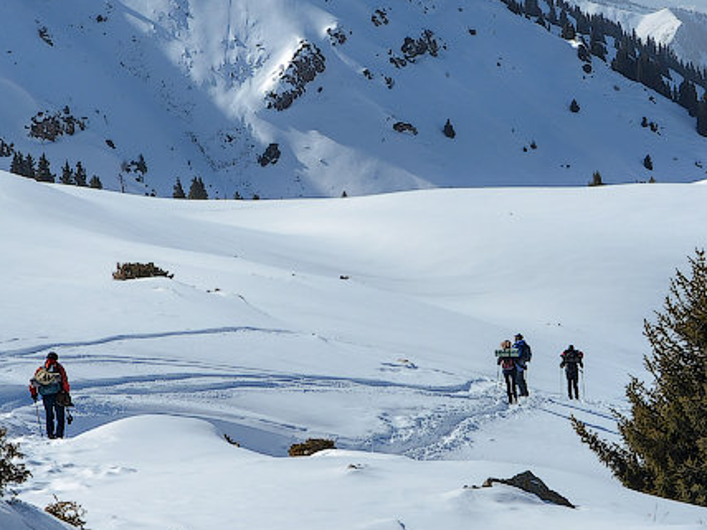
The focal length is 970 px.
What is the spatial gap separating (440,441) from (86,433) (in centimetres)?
783

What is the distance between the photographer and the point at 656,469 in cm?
1795

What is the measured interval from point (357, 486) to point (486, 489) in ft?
5.86

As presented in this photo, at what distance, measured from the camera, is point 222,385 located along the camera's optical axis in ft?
74.7

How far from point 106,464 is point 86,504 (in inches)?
102

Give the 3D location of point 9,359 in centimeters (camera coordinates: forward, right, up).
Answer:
(2176, -774, -206)

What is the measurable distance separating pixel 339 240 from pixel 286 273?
12.1 meters

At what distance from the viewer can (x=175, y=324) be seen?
87.1 feet

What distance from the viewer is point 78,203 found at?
156 ft

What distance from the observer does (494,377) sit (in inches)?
1111

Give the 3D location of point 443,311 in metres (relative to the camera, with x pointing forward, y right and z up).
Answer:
(37.11, 3.29, -1.62)

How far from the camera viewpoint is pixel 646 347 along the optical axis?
122ft

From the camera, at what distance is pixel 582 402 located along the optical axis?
93.6 ft

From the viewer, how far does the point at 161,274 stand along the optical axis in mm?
31811

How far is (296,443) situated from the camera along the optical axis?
64.8ft

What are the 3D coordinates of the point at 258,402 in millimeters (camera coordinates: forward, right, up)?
(22268, -2181, -3011)

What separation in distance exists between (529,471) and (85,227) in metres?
31.1
